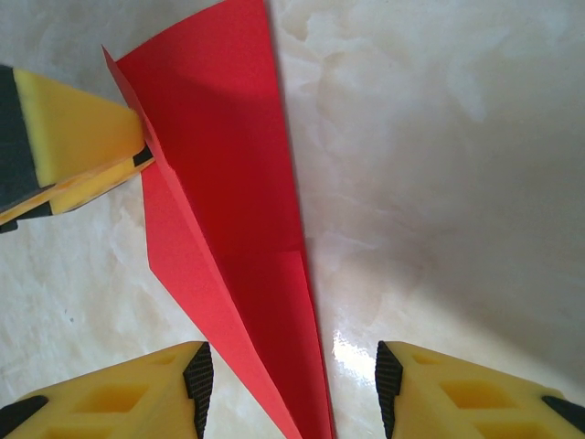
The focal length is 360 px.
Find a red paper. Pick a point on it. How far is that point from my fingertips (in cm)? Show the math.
Where the fingertips would meet: at (295, 359), depth ≈ 9.3 cm
Red paper: at (228, 255), depth ≈ 15.3 cm
Ahead = object depth - fingertip depth = 15.3 - 9.3 = 6.0 cm
Right of the fingertips ≈ -2.8 cm
Down from the fingertips ≈ -2.2 cm
Total distance = √(ahead² + right² + down²) = √(6.0² + (-2.8)² + (-2.2)²) = 7.0 cm
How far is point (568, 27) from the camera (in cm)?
9.1
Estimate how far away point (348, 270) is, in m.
0.129
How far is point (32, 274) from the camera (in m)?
0.281
